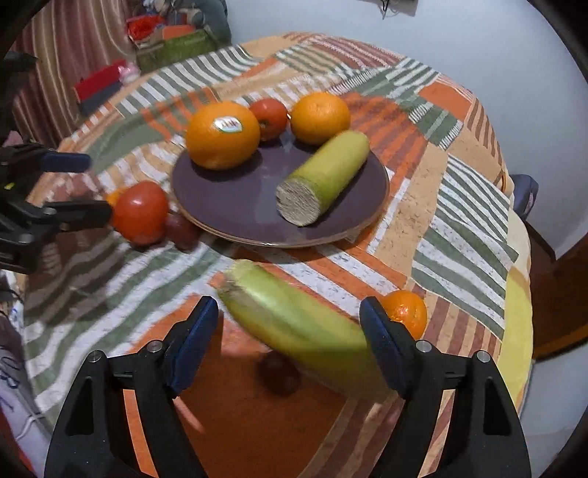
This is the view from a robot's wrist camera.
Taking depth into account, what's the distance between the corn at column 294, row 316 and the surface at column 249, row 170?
6in.
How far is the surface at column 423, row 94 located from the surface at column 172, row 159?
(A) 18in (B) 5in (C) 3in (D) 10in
A
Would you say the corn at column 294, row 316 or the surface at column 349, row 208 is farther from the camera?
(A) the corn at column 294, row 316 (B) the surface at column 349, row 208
B
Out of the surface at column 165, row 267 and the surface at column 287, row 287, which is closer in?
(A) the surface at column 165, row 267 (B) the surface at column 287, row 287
B
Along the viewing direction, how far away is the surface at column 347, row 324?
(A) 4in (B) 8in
A
